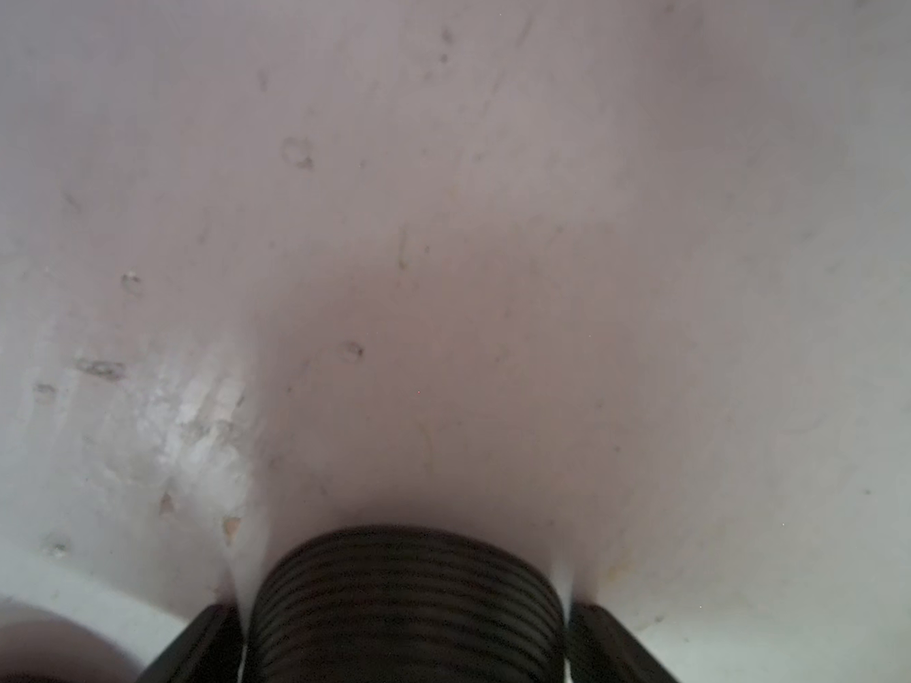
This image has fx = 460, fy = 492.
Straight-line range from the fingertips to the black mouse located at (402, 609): 22 mm.
